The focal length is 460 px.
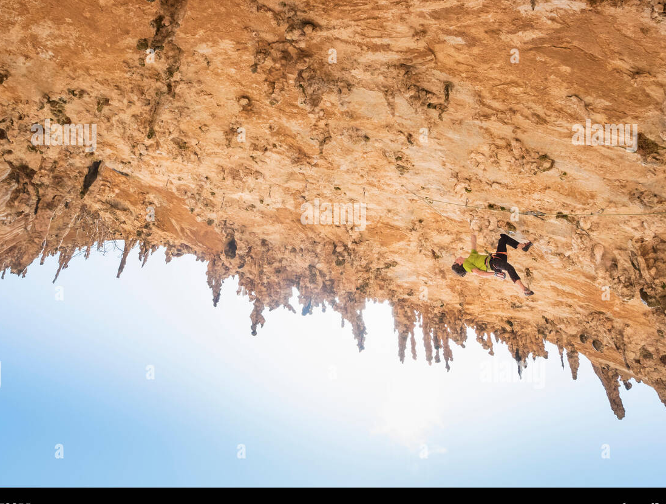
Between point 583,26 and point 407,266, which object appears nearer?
point 583,26

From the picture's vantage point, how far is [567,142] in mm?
7833

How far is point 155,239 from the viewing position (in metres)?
14.9

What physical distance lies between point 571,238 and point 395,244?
429cm

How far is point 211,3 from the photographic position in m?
7.14

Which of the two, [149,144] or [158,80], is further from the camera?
[149,144]

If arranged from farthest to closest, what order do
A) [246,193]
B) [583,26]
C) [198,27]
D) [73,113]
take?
[246,193]
[73,113]
[198,27]
[583,26]

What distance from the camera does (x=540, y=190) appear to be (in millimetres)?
8983

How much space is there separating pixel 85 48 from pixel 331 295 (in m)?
9.45

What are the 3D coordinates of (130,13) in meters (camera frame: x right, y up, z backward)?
(-3.30, 3.88, -7.46)

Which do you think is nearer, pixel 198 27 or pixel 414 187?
pixel 198 27

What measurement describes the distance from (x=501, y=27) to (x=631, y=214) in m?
4.42

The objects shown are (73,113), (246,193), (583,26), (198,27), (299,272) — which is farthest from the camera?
(299,272)

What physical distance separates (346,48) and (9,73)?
647 centimetres

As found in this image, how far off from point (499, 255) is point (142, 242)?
1093cm

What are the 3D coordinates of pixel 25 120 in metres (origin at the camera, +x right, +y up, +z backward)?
(-6.49, 2.77, -9.74)

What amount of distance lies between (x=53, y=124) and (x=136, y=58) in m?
3.09

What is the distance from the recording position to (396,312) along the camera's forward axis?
15446 mm

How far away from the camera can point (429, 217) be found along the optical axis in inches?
431

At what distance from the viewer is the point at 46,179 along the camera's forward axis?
11451 millimetres

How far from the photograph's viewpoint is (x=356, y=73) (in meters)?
7.79

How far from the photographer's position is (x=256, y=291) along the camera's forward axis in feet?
49.1
